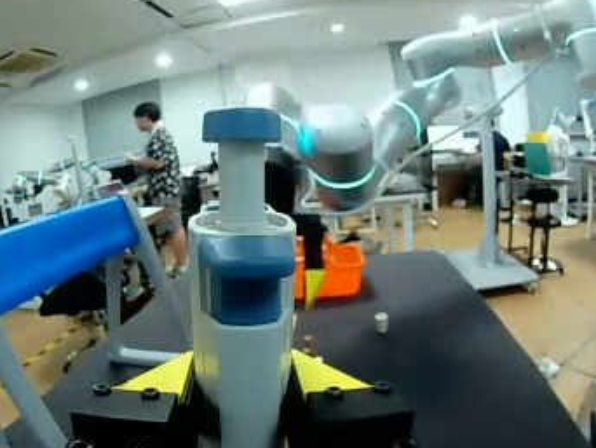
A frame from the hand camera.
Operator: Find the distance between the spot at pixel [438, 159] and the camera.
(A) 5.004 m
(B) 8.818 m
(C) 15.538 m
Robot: (A) 5.004 m
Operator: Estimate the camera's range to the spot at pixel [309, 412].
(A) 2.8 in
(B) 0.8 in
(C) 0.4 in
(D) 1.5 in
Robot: (A) 2.8 in
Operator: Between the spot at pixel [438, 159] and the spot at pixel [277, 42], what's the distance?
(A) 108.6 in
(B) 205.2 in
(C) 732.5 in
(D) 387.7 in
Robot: (A) 108.6 in
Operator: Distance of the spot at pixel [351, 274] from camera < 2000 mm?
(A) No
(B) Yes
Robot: (B) Yes
